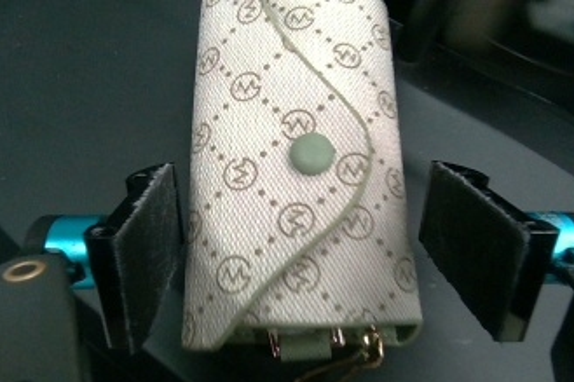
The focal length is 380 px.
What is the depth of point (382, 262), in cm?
9.1
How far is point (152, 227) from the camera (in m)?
0.08
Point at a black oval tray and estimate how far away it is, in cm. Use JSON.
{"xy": [25, 105], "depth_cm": 13.3}
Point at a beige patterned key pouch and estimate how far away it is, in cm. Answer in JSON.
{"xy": [295, 166], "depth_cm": 9.1}
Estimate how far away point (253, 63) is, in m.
0.10
